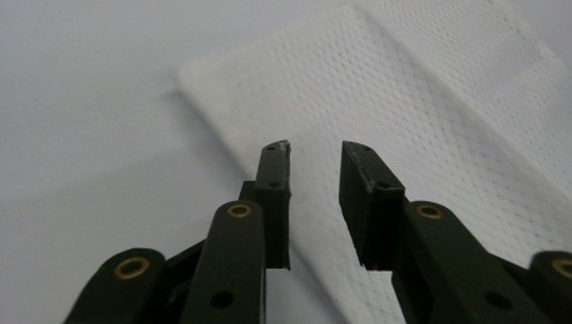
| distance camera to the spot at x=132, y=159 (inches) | 5.1 |
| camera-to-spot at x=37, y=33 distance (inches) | 5.6 |
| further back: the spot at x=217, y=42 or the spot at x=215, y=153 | spot at x=217, y=42 |
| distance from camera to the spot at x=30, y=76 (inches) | 5.2 |
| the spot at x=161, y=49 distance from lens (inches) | 6.1 |
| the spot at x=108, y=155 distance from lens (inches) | 5.0 |
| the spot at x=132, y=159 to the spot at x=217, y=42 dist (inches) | 3.2 |
